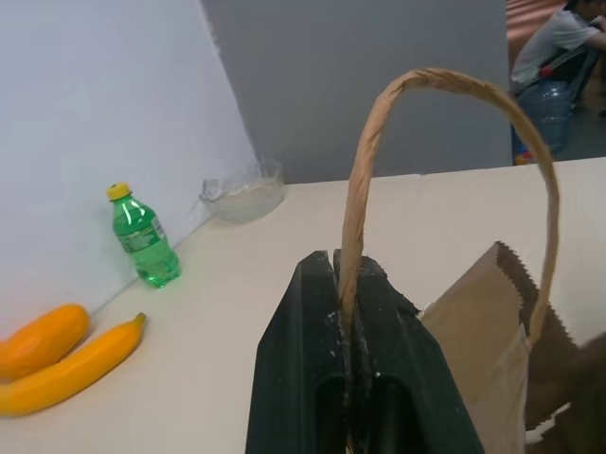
What depth would a depth sensor at the camera report for the point at column 137, row 325? Roughly is fine.
Answer: ~46 centimetres
The point at column 124, row 301 or the point at column 423, row 331: which one is nearer the camera?
Answer: The point at column 423, row 331
From the camera, how far is the point at column 123, row 309? Roughly is fine.
Answer: ~54 centimetres
Give me the depth of the point at column 271, row 148. Roughly is fine.
Answer: ~83 centimetres
Tell me how far it is between the point at column 124, row 301 and the point at column 137, row 325. Roughly is fine.
Answer: ~13 centimetres
Please report the distance between the lens and the point at column 85, row 206. Roughly is fine.
Answer: ~54 centimetres
Range to the point at column 142, row 208? Roughly is fine.
Answer: ~54 centimetres
